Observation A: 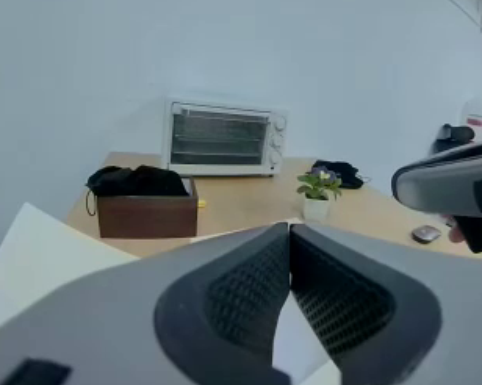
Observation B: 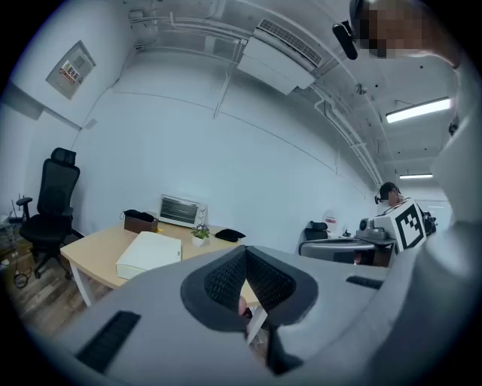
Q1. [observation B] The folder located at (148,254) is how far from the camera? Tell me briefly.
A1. 14.0 inches or so.

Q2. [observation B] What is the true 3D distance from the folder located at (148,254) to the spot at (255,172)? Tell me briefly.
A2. I'd say 51.8 inches.

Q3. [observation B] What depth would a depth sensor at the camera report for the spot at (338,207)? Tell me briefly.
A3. It's about 83.2 inches away.

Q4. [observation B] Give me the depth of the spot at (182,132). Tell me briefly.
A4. Approximately 44.9 inches.

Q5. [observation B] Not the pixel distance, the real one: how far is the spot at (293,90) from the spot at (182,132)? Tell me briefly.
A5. Around 82.3 inches.

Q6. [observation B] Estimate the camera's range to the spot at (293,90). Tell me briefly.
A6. Roughly 63.4 inches from the viewpoint.

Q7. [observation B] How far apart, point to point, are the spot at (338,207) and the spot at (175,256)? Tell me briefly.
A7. approx 117.5 inches

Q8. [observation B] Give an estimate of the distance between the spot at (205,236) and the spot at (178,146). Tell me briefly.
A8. About 40.4 inches apart.

